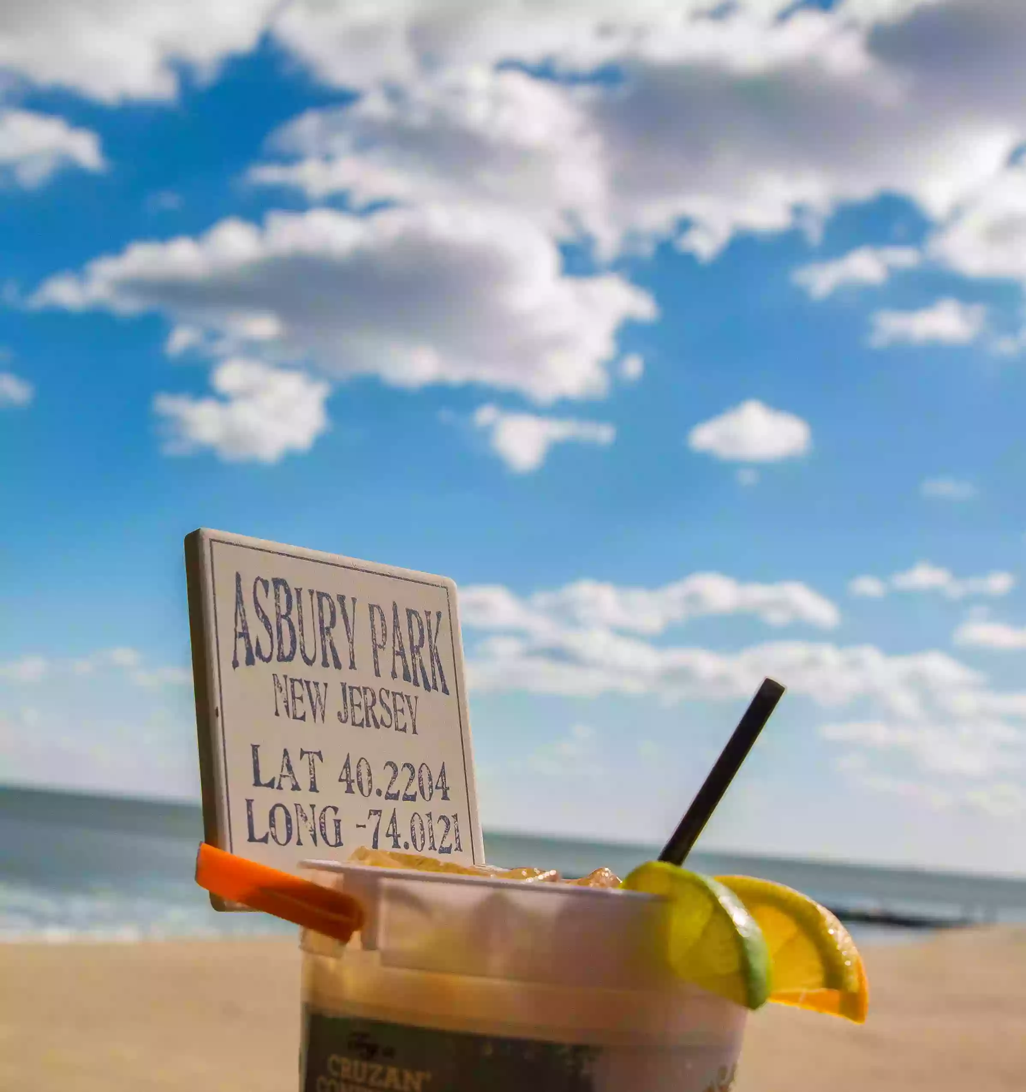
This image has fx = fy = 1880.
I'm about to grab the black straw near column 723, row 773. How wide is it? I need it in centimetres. I'd estimate 0.6 cm.
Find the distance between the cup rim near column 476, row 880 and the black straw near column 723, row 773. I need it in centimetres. Just about 9.8 cm.
